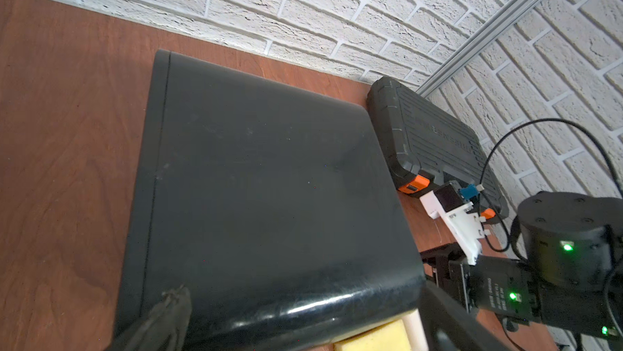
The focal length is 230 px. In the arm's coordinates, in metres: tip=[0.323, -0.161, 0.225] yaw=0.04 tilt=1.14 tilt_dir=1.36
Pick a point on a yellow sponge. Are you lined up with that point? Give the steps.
Yellow sponge: pixel (383, 342)
Going straight down, the gripper lands at: (280, 297)
Offset right in the picture ≈ 0.218 m
Offset up in the picture ≈ -0.024 m
Picture right, in the arm's axes = (cos(yaw), sin(yaw)) = (cos(0.04), sin(0.04)) = (0.999, 0.040)
Picture up, in the arm's axes = (-sin(yaw), cos(yaw)) = (-0.040, 0.999)
Move = offset right * picture right + offset up * picture up = 0.218 * (0.999, 0.040) + (-0.024) * (-0.040, 0.999) = (0.219, -0.015) m
Target = tip + move = (0.323, -0.161) + (0.219, -0.015) = (0.542, -0.176) m
Distance to move = sqrt(0.219^2 + (-0.015)^2) = 0.220 m
Lined up (within 0.02 m)? 0.220 >= 0.02, so no
